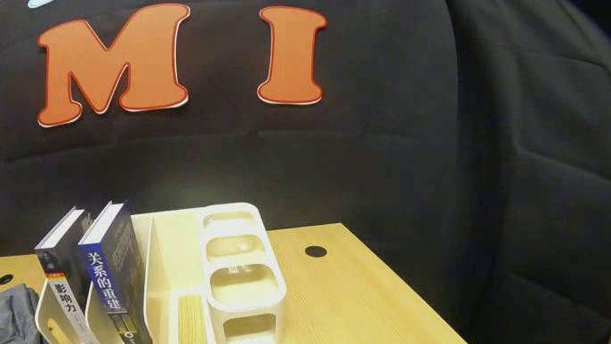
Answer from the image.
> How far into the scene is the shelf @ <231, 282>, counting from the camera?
approximately 34.0cm
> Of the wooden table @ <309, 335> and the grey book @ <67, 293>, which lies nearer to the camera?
the grey book
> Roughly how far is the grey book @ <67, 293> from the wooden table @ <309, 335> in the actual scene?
approximately 37.7cm
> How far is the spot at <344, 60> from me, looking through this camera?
approximately 72.0cm
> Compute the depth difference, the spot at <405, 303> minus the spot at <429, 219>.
approximately -49.3cm
